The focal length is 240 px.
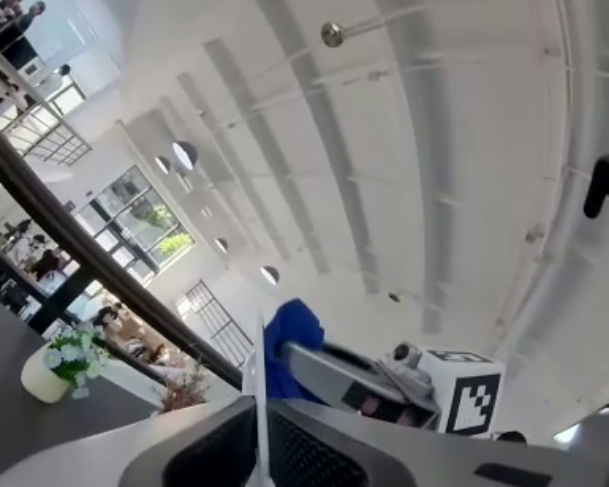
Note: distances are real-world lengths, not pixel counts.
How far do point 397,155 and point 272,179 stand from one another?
286.8 centimetres

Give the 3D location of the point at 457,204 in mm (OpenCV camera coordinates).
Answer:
(1830, -499, 2753)

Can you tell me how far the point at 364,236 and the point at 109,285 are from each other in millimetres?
4380

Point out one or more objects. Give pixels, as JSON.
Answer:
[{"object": "plate", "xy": [258, 427]}]

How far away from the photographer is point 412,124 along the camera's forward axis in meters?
2.429

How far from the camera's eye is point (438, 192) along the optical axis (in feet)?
9.376

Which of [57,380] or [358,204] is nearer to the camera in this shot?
[57,380]

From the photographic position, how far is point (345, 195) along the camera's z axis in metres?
4.105

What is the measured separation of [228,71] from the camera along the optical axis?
3.765m

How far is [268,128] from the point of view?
435.3 centimetres

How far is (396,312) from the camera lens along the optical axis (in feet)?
16.689

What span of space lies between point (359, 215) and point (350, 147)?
1244 mm

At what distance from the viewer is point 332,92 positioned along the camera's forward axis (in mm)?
3059

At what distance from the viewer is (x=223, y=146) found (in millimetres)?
5468

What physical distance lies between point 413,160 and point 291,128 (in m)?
2.118

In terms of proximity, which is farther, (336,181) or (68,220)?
(336,181)

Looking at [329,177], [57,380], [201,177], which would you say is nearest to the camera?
[57,380]

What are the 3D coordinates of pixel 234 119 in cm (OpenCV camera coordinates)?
(-129.6, -253.1, 450.8)
